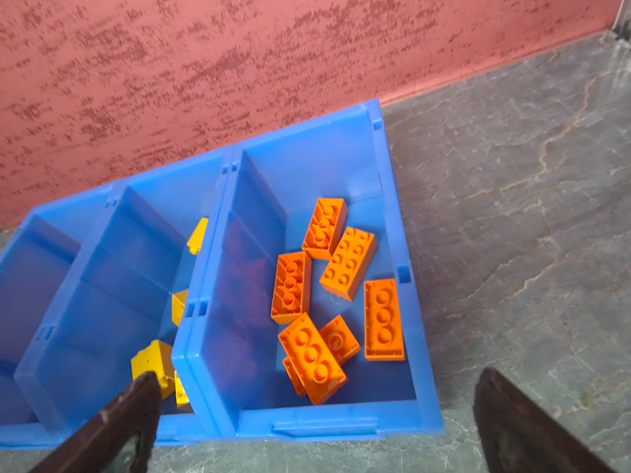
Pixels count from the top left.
Measured along its longest side, the orange brick seen at <317, 367> is about 7 centimetres.
To grasp the orange brick seen at <317, 367>, the gripper must open about 3 centimetres.
The orange brick seen at <317, 367> has a depth from the camera of 26 centimetres.
The camera is separated from the oblong orange lego seen at <330, 214> by 36 centimetres.
